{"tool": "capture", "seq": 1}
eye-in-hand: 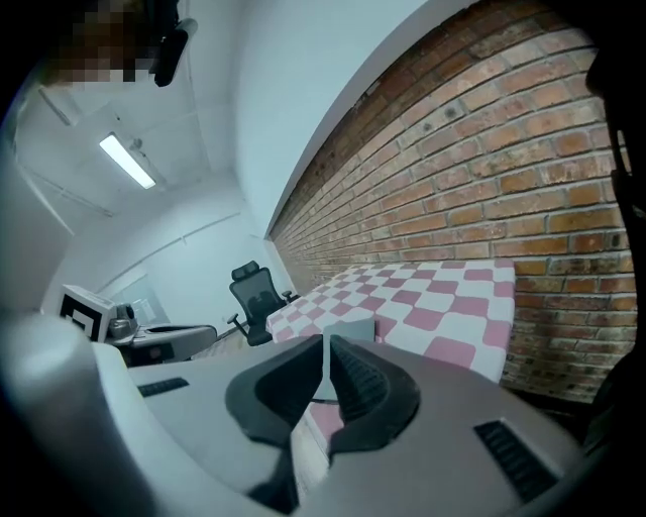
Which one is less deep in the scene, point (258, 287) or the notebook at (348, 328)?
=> the notebook at (348, 328)
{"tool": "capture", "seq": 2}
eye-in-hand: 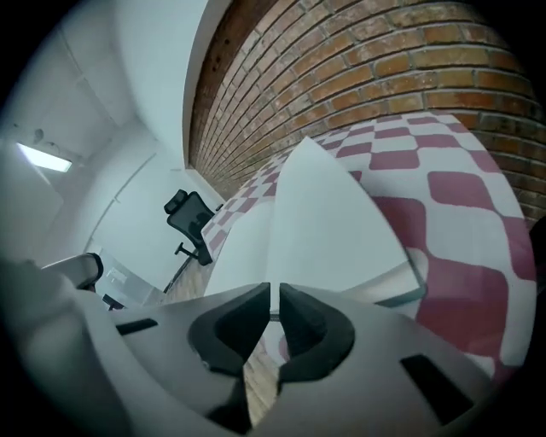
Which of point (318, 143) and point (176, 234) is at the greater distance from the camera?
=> point (176, 234)
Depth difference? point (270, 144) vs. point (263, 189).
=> 29.2 cm
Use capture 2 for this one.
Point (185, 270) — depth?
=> 252.5 cm
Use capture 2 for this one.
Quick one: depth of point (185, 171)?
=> 233.0 cm
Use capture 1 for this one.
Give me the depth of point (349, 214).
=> 81.3 cm
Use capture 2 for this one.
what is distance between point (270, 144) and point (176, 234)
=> 285.0 cm
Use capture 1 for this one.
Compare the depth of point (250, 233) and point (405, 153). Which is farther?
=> point (250, 233)
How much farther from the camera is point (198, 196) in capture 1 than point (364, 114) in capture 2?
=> 218.4 cm
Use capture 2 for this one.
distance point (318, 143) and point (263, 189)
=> 26.9 cm
